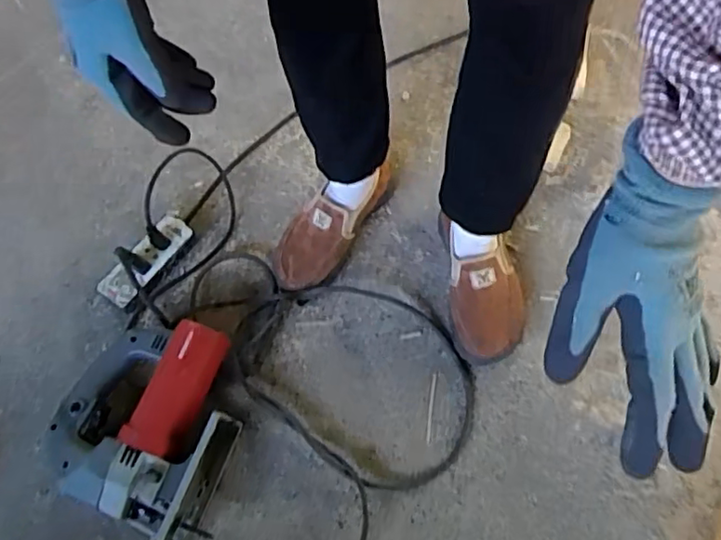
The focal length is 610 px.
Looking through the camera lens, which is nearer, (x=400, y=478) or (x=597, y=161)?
(x=400, y=478)

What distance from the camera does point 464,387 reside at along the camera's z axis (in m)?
0.76

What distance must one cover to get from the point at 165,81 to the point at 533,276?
1.854 ft

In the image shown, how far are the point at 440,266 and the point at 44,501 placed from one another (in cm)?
55.3

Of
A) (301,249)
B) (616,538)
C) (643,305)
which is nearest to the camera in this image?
(643,305)

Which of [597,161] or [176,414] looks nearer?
[176,414]

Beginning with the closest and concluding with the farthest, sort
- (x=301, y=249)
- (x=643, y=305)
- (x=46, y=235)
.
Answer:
(x=643, y=305)
(x=301, y=249)
(x=46, y=235)

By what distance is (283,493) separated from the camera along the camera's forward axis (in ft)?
2.37

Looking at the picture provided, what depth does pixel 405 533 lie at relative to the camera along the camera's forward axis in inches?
27.35

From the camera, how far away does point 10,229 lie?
88.4cm

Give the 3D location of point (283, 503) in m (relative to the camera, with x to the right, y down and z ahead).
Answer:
(-0.088, 0.266, 0.718)

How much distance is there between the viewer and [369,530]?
69.5cm

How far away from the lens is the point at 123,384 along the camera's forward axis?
2.488 ft

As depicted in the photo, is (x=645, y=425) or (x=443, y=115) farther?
(x=443, y=115)

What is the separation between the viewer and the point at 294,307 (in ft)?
2.67

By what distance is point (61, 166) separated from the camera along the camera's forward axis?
94.4 cm

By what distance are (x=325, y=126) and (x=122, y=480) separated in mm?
441

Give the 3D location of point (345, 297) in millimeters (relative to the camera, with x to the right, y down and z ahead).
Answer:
(-19, 36, 822)

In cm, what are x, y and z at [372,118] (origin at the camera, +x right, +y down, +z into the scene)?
(1.4, -17.2, 68.4)

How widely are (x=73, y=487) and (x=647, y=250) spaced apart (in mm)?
640

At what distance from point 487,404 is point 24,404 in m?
0.57

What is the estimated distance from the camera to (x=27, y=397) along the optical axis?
783mm

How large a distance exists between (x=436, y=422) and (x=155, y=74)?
0.52 meters
